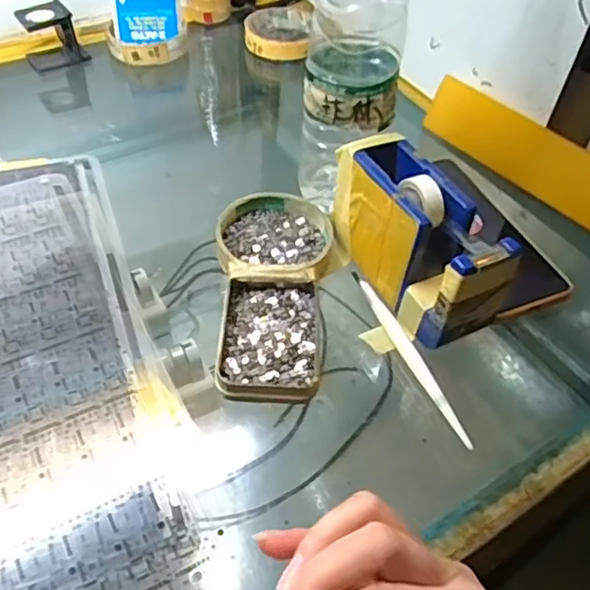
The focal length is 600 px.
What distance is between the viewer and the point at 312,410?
0.561 m

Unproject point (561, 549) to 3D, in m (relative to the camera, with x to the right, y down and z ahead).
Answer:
(0.462, 0.442, 1.046)

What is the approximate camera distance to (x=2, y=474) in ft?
1.022

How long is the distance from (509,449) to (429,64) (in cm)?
37.7

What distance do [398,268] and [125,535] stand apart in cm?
22.5

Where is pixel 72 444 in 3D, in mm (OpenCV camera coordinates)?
(-119, 80, 324)

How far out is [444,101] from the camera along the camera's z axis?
56.2cm

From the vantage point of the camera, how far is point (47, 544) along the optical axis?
0.289 metres

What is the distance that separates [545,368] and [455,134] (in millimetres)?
247

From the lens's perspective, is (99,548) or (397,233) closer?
(99,548)

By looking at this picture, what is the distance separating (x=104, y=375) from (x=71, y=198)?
6.71 inches

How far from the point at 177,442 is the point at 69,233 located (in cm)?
19.3

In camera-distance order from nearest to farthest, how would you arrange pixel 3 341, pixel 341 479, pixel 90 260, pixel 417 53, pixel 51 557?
pixel 51 557 < pixel 3 341 < pixel 90 260 < pixel 341 479 < pixel 417 53

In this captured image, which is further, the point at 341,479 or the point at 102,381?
the point at 341,479

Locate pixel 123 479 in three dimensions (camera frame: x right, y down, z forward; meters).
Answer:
(-0.089, 0.096, 0.312)

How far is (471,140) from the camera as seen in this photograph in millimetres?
543

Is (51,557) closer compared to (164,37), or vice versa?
(51,557)

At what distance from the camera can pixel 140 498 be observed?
30.7 cm

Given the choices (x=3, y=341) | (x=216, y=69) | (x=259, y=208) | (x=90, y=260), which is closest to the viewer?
(x=3, y=341)

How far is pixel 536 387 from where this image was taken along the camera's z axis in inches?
23.03

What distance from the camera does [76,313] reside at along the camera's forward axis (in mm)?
388

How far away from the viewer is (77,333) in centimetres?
37.8

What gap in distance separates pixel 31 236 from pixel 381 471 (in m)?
0.340
